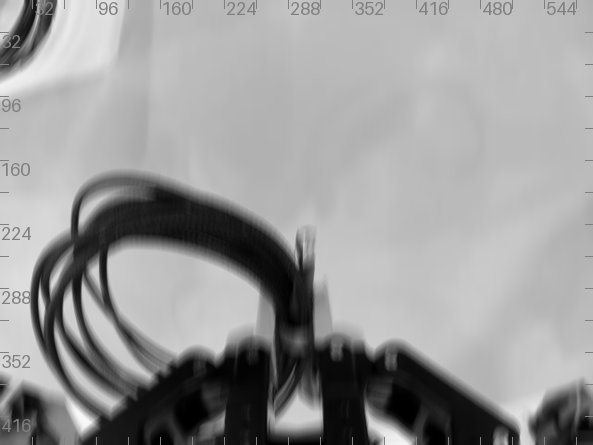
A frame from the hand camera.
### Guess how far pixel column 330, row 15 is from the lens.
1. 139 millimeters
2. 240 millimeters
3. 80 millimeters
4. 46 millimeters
2

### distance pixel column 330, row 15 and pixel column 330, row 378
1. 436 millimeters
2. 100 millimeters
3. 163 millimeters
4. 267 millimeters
4

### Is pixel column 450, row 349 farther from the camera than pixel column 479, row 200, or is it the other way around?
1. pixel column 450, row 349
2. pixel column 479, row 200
1

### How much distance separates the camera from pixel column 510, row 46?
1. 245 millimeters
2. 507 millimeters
1

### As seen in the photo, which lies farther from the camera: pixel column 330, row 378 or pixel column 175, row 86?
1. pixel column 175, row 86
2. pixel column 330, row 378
1

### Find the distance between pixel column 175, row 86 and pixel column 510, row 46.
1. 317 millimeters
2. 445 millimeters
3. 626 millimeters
1

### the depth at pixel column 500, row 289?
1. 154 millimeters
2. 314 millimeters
2

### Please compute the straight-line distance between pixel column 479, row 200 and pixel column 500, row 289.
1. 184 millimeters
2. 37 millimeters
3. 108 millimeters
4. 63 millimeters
3

